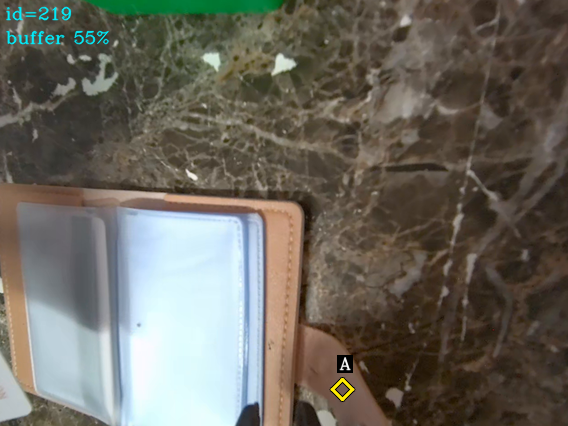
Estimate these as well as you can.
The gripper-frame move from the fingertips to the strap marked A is 2.2 cm right, 0.9 cm up and 0.3 cm forward.
